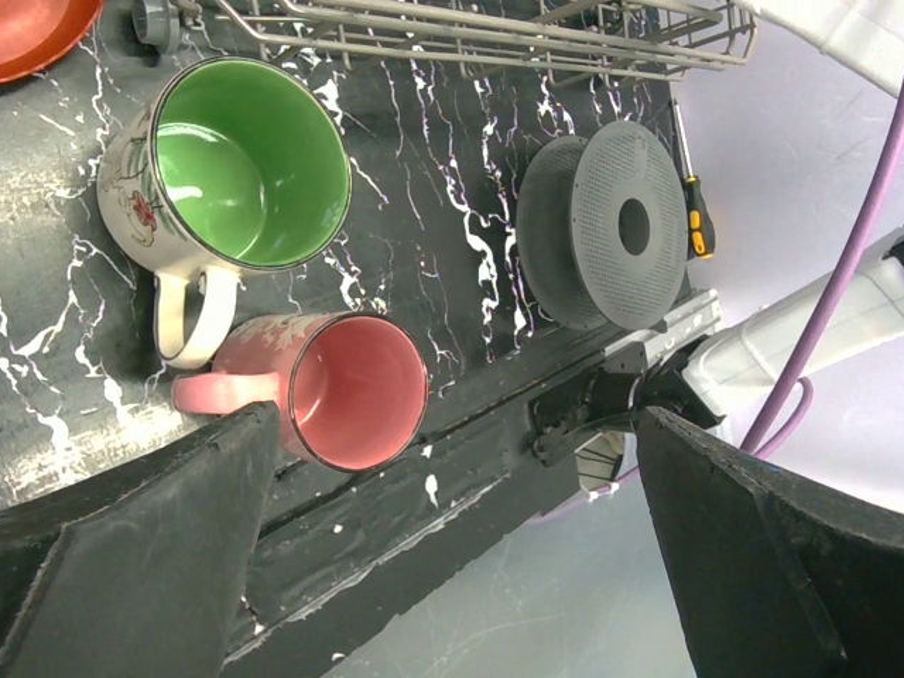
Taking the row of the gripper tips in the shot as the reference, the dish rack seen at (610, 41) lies above it.
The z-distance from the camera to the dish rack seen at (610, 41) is 409 mm.
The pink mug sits 277 mm from the gripper's fingertips.
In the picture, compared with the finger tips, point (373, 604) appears lower.
